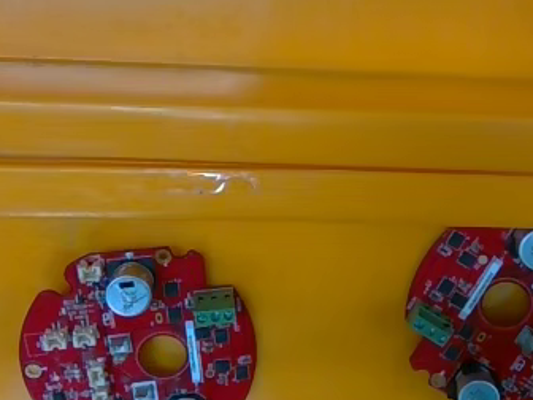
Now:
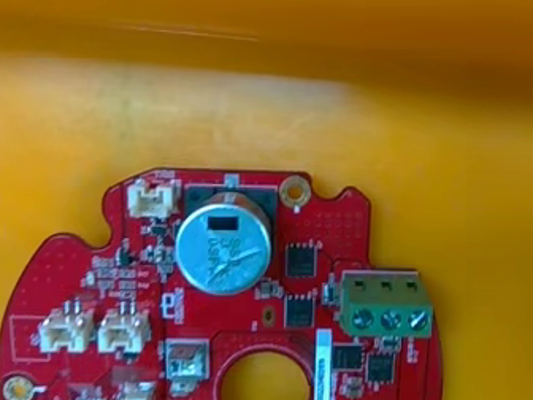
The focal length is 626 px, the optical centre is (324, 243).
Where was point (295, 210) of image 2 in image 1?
[165, 265]
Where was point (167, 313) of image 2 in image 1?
[106, 323]
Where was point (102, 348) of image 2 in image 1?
[75, 345]
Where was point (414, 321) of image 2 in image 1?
[228, 316]
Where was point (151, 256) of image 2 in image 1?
[93, 296]
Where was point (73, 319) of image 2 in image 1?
[58, 333]
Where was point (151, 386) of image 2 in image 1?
[103, 360]
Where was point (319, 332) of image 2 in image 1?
[186, 322]
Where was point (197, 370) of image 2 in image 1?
[126, 349]
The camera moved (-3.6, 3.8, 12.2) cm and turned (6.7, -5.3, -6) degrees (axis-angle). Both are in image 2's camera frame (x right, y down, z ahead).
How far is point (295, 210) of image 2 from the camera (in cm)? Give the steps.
In image 1: (165, 265)
Lens distortion: small
Without the rotation = (165, 265) rotated by (-6.7, 5.3, 6) degrees = (219, 324)
Shift in y = 324 - 210 = 114 px
Pixels from centre = 324 - 243 = 81 px
Depth = (focal length * move down - pixels from centre * move ahead) / shift = (626 * 3.8 - 81 * 12.2) / 114 = (2378.8 - 988.2) / 114 = 1390.6 / 114 = 12.2 cm
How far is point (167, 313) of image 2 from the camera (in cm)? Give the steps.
In image 1: (106, 323)
Lens distortion: small
Without the rotation = (106, 323) rotated by (-6.7, 5.3, 6) degrees = (155, 375)
Shift in y = 375 - 313 = 62 px
Pixels from centre = 375 - 243 = 132 px
Depth = (focal length * move down - pixels from centre * move ahead) / shift = (626 * 3.8 - 132 * 12.2) / 62 = (2378.8 - 1610.4) / 62 = 768.4 / 62 = 12.4 cm
